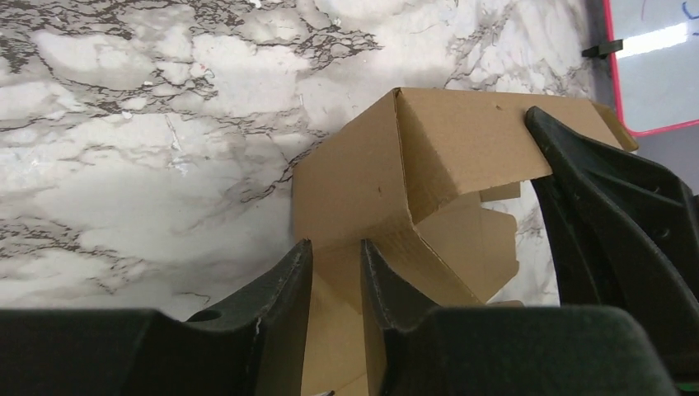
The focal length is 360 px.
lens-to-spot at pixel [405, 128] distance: 14 centimeters
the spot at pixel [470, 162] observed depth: 14 centimeters
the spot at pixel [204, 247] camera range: 18 centimeters
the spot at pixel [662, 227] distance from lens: 16 centimeters
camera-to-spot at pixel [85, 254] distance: 15 centimeters
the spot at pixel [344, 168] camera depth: 17 centimeters
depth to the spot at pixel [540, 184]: 17 centimeters
